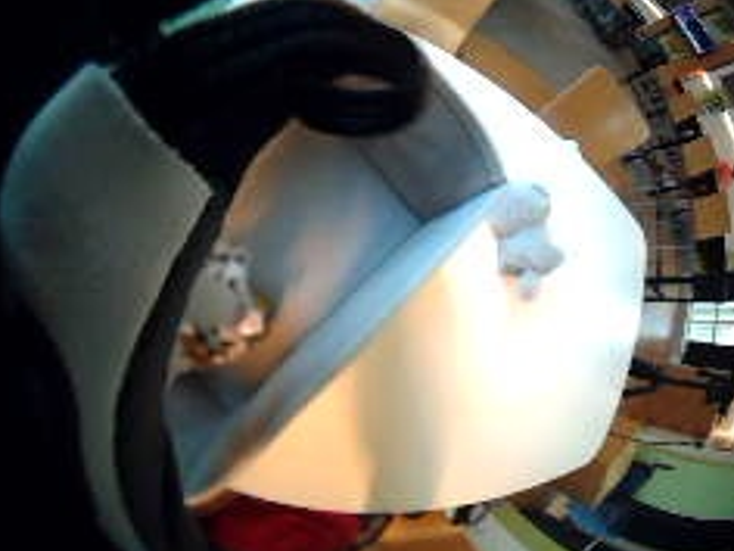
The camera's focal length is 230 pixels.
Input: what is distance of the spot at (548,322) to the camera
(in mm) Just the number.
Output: 323
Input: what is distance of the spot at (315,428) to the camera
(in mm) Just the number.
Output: 282
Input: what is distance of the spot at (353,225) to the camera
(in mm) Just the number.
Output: 293
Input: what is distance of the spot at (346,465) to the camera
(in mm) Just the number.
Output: 278
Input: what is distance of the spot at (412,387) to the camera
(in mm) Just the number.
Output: 298
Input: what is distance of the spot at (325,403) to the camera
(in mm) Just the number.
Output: 288
